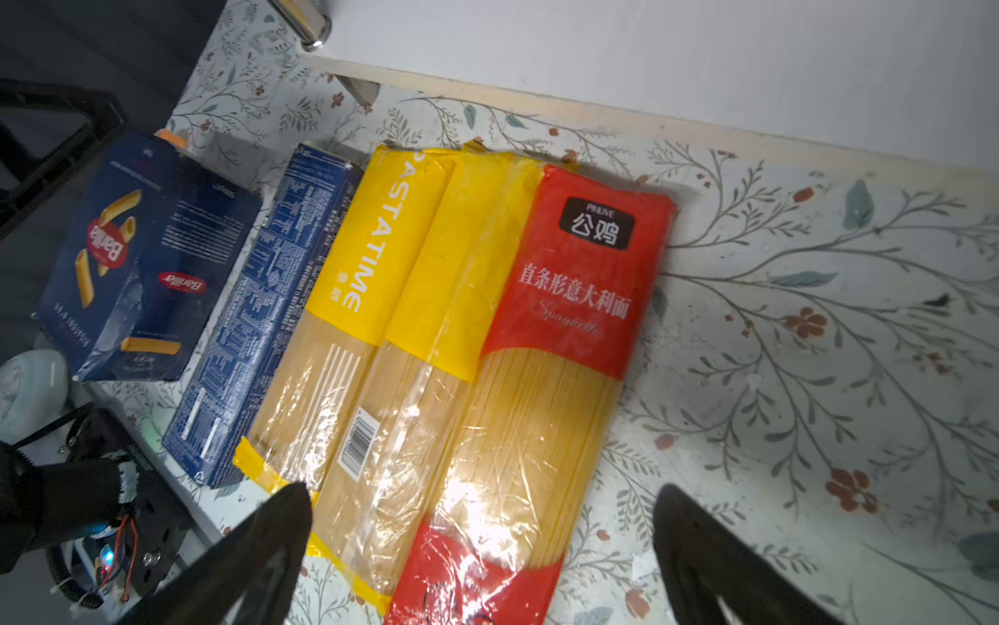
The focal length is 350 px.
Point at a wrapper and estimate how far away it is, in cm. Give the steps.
Position in the image: (484, 565)
Edge pixels: (468, 390), (604, 437)
Span in pixels = sqrt((604 - 468)^2 + (437 - 390)^2) = 144 px
Real span ≈ 8.0 cm
Depth = focal length * real span / span in pixels = 350 * 8.0 / 144 = 19.4 cm
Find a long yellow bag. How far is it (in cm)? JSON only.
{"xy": [390, 452], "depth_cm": 22.2}
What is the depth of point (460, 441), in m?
0.207
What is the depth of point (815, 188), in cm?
19.4
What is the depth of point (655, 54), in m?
0.172
